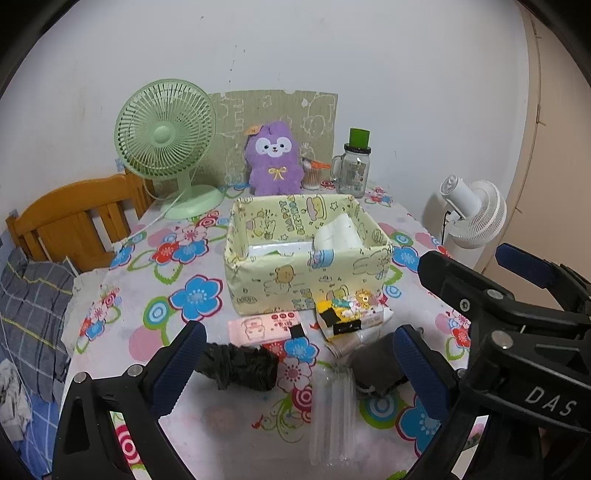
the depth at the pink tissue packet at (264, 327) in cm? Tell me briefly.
I'd say 26.4 centimeters.
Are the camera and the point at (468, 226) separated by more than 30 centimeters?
Yep.
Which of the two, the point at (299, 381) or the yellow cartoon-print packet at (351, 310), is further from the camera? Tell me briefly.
The yellow cartoon-print packet at (351, 310) is deeper.
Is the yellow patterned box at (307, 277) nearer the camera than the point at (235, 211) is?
Yep.
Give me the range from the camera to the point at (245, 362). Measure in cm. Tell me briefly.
The depth is 20.7 centimeters.
